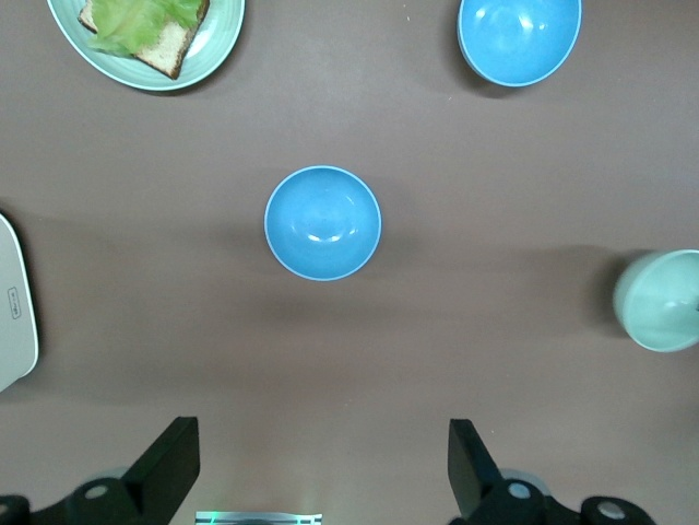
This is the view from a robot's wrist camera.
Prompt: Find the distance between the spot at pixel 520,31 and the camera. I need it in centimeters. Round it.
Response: The camera is 49 cm from the spot at pixel 520,31.

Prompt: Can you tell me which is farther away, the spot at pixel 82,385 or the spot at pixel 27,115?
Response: It would be the spot at pixel 82,385.

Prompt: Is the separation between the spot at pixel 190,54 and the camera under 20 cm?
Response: no

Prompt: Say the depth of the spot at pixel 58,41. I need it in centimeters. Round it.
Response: About 46 cm.

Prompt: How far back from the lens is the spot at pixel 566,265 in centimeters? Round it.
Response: 59 cm.

